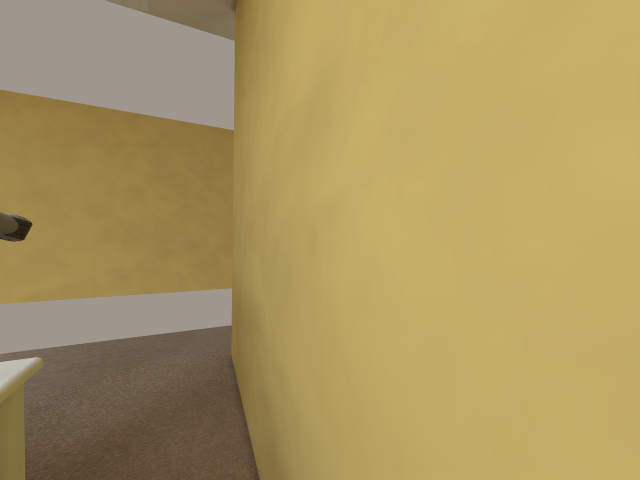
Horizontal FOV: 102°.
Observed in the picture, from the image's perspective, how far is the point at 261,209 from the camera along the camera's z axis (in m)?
1.10

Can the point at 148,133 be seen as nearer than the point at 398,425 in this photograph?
No

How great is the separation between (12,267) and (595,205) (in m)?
5.39

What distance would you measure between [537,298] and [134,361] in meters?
2.62

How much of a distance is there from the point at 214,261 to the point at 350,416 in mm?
4448

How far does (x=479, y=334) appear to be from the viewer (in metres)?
0.23

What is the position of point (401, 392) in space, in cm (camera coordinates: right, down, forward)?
(10.2, 19.1, 32.3)

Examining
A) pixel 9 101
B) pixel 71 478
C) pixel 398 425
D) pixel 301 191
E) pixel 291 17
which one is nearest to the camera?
pixel 398 425

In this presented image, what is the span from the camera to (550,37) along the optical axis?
0.613 ft

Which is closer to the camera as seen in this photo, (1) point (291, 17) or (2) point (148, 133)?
(1) point (291, 17)

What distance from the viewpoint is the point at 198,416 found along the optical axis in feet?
4.78

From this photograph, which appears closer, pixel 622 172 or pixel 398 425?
pixel 622 172

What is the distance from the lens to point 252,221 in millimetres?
1298

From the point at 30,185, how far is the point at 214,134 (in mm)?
2523

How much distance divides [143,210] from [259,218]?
3.81 metres

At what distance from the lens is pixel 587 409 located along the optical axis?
0.550ft

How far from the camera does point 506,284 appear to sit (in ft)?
0.70

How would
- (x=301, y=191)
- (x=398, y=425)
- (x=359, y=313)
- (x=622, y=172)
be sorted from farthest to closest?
(x=301, y=191)
(x=359, y=313)
(x=398, y=425)
(x=622, y=172)

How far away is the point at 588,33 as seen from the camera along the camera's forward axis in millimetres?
168

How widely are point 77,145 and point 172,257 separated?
199.9 centimetres

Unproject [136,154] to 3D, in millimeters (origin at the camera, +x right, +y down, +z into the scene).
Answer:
(-2801, -1305, 3946)

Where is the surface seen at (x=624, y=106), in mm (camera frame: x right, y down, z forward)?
(181, -79, 154)

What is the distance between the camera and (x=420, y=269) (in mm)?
297
